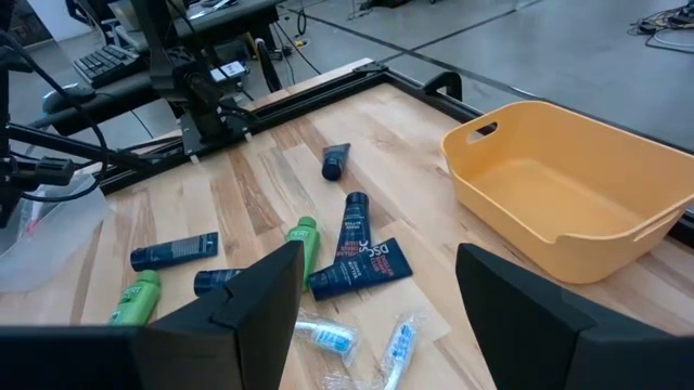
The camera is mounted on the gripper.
If you cut the photo in half but wanted to keep the handle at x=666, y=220, which half would you throw away, left or right? Left.
Suppose this photo were printed on window glass so it reads correctly from indoors. Seen from indoors, is the handle to the right or left of the green bottle at x=138, y=298? Right.
Measuring in pixels up from the bottom edge of the photo, is the green bottle at x=138, y=298 at a greater height than the handle? No.
